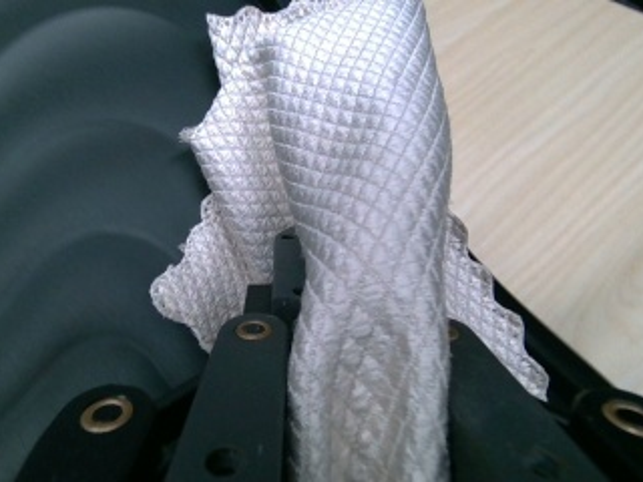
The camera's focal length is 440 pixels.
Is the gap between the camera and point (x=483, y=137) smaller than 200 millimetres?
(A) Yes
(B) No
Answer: (B)
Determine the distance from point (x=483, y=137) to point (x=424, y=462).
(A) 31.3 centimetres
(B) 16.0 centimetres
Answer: (A)
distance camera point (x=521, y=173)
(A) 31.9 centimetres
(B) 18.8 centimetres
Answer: (A)
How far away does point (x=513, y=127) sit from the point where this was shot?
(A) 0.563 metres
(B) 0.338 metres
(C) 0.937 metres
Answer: (B)
